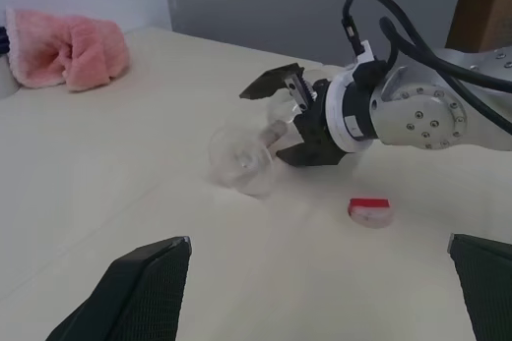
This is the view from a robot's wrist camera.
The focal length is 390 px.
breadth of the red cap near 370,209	2.5 cm.
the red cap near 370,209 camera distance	32.7 cm.
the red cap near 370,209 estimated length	3.7 cm.
